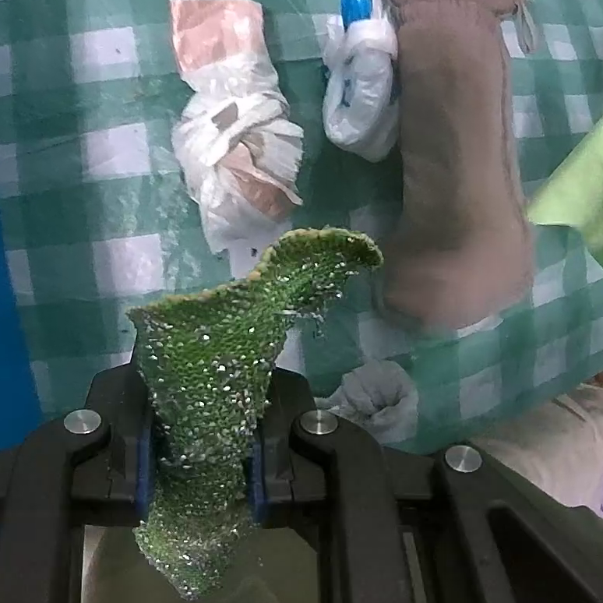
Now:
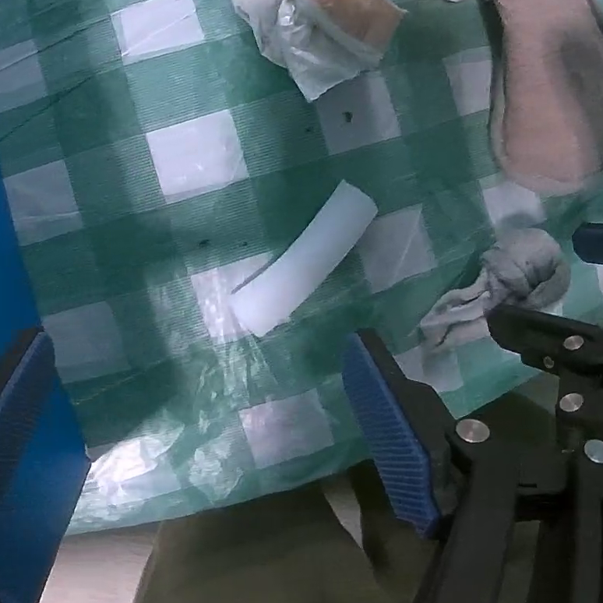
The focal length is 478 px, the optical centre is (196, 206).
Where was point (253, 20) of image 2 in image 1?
[187, 173]
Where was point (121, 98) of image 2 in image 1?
[77, 209]
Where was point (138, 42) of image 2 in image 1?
[98, 164]
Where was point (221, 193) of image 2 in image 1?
[143, 297]
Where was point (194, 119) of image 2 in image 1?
[131, 237]
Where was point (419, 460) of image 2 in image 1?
on the gripper
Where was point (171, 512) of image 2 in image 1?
hidden
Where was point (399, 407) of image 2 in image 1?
on the gripper
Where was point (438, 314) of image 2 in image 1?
hidden
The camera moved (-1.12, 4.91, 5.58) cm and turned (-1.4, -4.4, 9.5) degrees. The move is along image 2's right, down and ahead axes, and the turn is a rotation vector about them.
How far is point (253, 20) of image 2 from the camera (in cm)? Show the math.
In image 1: (187, 173)
Lens distortion: too large to triangulate
Estimated depth: about 17.0 cm
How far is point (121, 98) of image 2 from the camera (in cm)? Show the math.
In image 1: (77, 209)
Lens distortion: small
With the camera's turn undone = (77, 209) rotated by (1.4, 4.4, -9.5) degrees = (116, 214)
Shift in y = 214 - 98 = 116 px
Pixels from centre = 214 - 206 = 8 px
Depth = (focal length * move down - pixels from centre * move ahead) / shift = (478 * 4.91 - 8 * 5.58) / 116 = (2346.98 - 44.64) / 116 = 2302.34 / 116 = 19.8 cm
